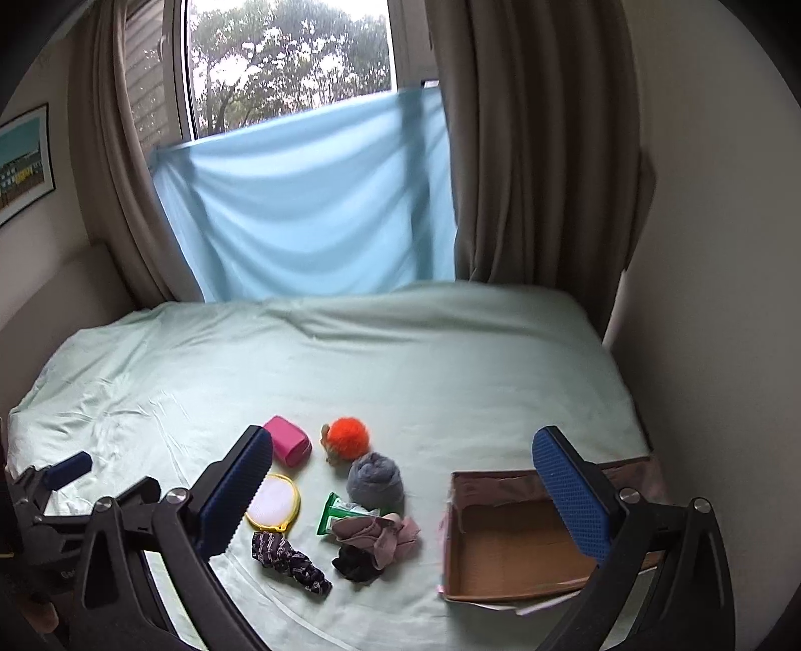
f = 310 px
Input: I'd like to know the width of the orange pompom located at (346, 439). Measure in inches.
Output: Probably around 2.8 inches.
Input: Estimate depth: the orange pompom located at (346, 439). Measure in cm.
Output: That's 46.5 centimeters.
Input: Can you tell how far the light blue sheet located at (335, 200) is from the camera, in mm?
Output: Depth: 929 millimeters.
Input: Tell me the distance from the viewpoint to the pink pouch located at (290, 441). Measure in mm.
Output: 484 millimeters from the camera.
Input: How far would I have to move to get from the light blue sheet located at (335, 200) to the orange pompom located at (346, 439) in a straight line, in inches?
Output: I get 30.8 inches.
